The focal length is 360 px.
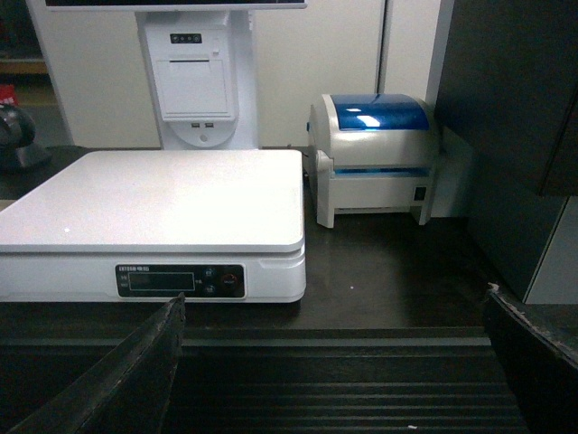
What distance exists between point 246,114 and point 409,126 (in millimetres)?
294

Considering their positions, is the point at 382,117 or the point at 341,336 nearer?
the point at 341,336

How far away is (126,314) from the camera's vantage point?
0.39 metres

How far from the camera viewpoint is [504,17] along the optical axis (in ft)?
1.08

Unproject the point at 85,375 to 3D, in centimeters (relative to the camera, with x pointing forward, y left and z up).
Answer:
(7.2, 4.2, -3.0)

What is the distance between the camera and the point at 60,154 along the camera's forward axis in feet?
2.78

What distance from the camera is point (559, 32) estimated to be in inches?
10.34

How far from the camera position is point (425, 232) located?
21.58 inches

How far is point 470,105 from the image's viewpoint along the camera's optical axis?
1.316 feet

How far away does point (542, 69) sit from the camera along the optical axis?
0.28 metres

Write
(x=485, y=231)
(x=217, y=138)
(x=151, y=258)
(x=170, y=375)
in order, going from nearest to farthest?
1. (x=170, y=375)
2. (x=151, y=258)
3. (x=485, y=231)
4. (x=217, y=138)

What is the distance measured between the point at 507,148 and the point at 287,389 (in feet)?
1.12

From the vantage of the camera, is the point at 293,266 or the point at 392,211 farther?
the point at 392,211

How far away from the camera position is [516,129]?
0.31 meters

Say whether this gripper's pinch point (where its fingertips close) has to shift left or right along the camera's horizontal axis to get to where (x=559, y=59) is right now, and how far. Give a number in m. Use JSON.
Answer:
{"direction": "right", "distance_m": 0.181}

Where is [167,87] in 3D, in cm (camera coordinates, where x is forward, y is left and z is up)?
(58.7, 20.8, 22.3)

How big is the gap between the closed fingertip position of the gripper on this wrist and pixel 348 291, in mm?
343

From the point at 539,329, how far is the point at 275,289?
31.1 centimetres

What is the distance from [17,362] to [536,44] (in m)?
0.58

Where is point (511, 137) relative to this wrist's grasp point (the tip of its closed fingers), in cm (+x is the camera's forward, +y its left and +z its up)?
(21.8, -18.1, 9.9)

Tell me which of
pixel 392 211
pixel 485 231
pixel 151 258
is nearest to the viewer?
pixel 151 258

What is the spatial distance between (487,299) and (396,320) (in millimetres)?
315

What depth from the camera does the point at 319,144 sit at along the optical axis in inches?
20.33

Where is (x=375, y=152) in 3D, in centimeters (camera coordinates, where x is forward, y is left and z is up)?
(49.5, -10.8, 9.8)

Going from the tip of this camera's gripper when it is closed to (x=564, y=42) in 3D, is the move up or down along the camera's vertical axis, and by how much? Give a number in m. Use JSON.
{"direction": "up", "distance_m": 0.152}

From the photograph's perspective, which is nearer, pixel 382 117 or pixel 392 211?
pixel 382 117

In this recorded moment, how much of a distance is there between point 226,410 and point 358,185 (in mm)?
339
